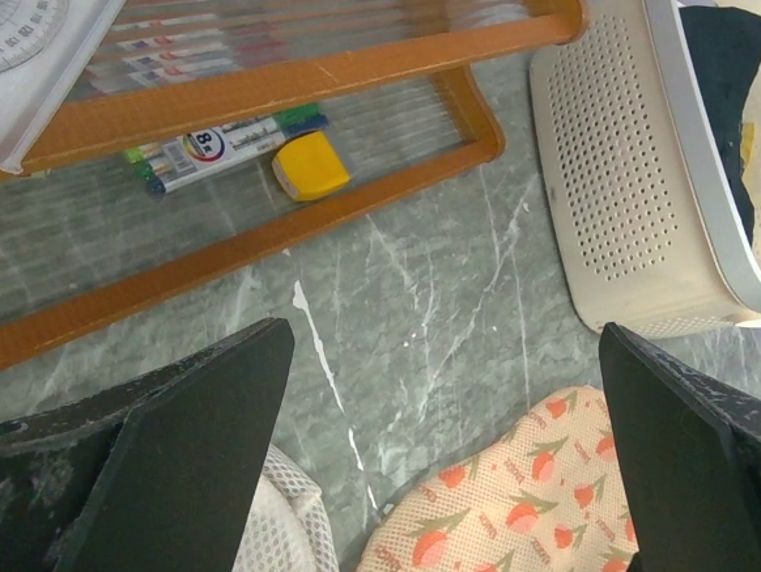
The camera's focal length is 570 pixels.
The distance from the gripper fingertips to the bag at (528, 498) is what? ~32.7 cm
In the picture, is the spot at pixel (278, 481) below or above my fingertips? below
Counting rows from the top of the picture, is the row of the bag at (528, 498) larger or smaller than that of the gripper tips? larger
